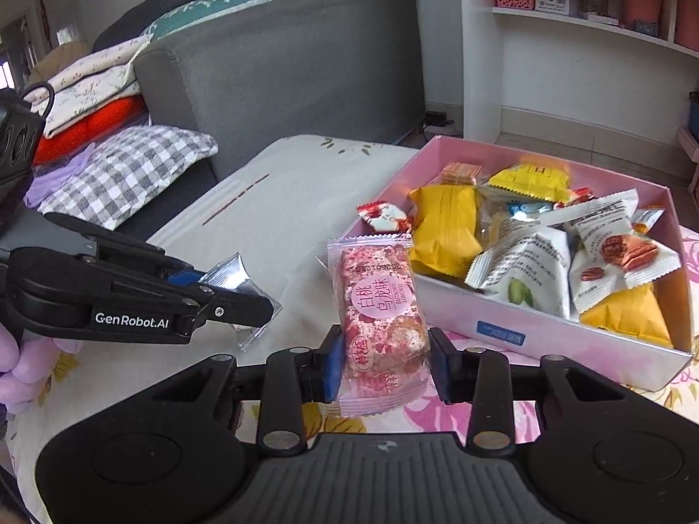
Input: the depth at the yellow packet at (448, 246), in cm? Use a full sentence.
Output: Along the camera's viewing axis, the yellow packet at (448, 246) is 25.0cm out.
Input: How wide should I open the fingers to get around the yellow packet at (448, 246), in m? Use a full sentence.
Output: For the yellow packet at (448, 246), the width is 0.045m.
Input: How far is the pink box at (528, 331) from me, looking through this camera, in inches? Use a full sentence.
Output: The range from the camera to the pink box at (528, 331) is 7.9in.
